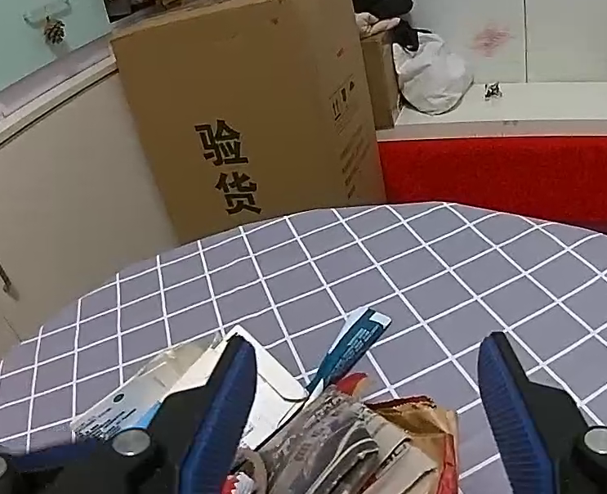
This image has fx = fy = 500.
Which object lies further away from the lens, the surface at x=452, y=423 or the surface at x=122, y=487? -> The surface at x=452, y=423.
How far from the camera would you say the surface at x=606, y=343 is? -> 238 millimeters.
depth of the surface at x=575, y=87 -> 1264 millimeters.
